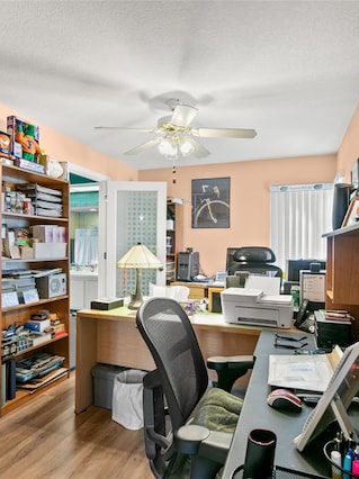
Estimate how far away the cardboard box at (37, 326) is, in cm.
304.1
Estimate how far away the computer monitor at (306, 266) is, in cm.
336.3
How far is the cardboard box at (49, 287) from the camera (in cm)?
312.8
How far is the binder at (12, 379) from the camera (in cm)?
266.6
